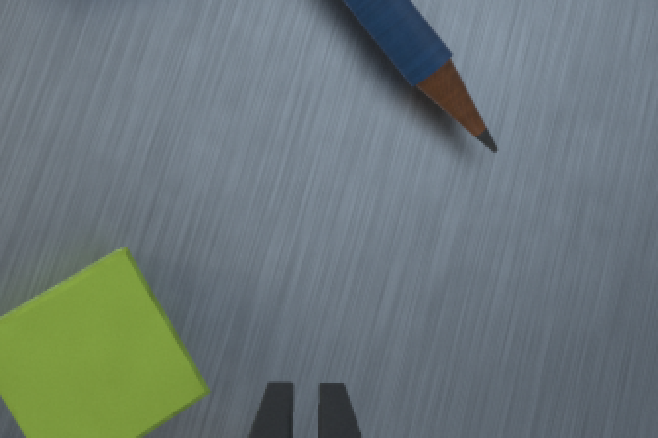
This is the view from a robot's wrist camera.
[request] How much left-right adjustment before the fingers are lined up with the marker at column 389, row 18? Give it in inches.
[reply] 1.0 inches to the right.
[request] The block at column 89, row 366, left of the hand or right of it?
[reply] Left.
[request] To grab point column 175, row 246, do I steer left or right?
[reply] Left.
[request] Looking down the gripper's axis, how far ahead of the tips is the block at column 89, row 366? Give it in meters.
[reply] Approx. 0.052 meters.
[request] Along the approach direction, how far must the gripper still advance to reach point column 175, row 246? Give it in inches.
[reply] Approx. 4.1 inches.
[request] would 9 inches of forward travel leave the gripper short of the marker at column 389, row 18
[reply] No.
